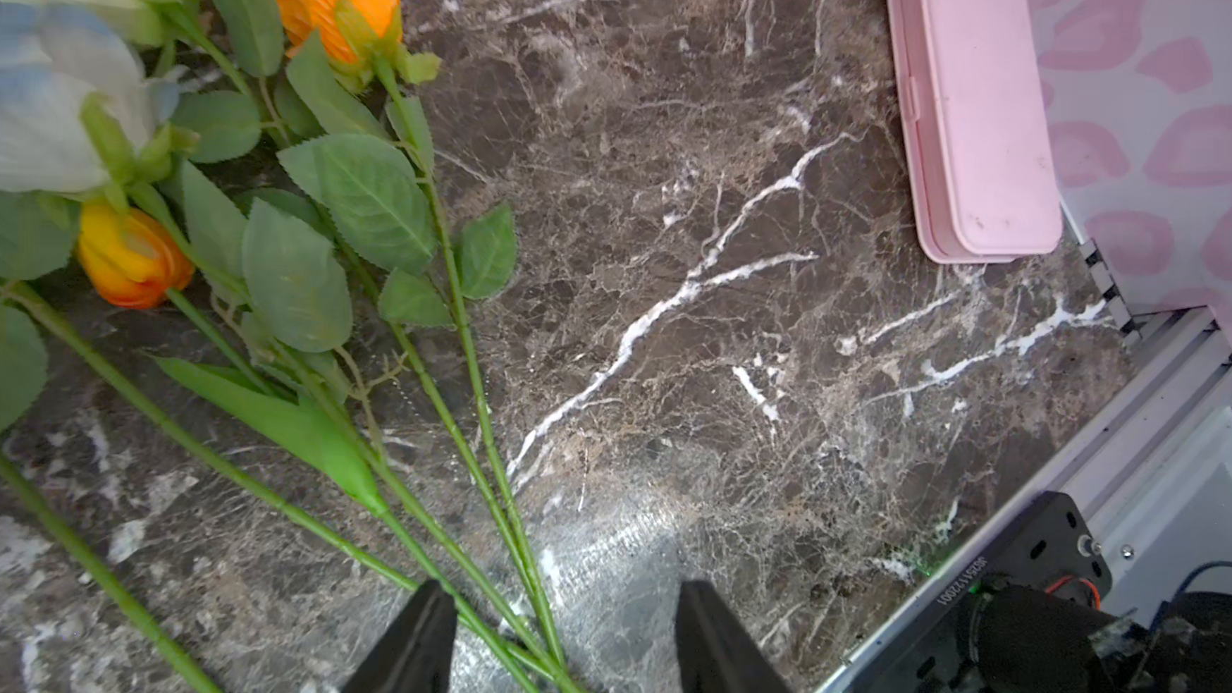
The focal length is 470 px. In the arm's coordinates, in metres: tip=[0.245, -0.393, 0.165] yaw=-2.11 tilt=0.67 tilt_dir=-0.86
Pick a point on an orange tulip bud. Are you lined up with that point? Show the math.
Orange tulip bud: pixel (132, 254)
Where the gripper would land if it went straight down: (495, 496)
Offset right in the image ≈ -0.149 m
Offset up in the image ≈ 0.096 m
Image right, in the arm's axes = (cos(yaw), sin(yaw)) = (cos(-2.11), sin(-2.11)) = (-0.513, -0.858)
Image up, in the arm's axes = (-sin(yaw), cos(yaw)) = (0.858, -0.513)
Move = offset right * image right + offset up * image up = -0.149 * (-0.513, -0.858) + 0.096 * (0.858, -0.513) = (0.159, 0.079) m
Target = tip + move = (0.245, -0.393) + (0.159, 0.079) = (0.404, -0.314) m
Distance to move = sqrt(0.159^2 + 0.079^2) = 0.178 m
Lined up (within 0.02 m)? 0.178 >= 0.02, so no
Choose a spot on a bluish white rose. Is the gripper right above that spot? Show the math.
Bluish white rose: pixel (29, 99)
Where the gripper would land if it went straight down: (495, 496)
Offset right in the image ≈ -0.163 m
Offset up in the image ≈ 0.133 m
Image right, in the arm's axes = (cos(yaw), sin(yaw)) = (cos(-2.11), sin(-2.11)) = (-0.513, -0.858)
Image up, in the arm's axes = (-sin(yaw), cos(yaw)) = (0.858, -0.513)
Move = offset right * image right + offset up * image up = -0.163 * (-0.513, -0.858) + 0.133 * (0.858, -0.513) = (0.198, 0.072) m
Target = tip + move = (0.245, -0.393) + (0.198, 0.072) = (0.443, -0.321) m
Distance to move = sqrt(0.198^2 + 0.072^2) = 0.211 m
Lined up (within 0.02 m)? 0.211 >= 0.02, so no
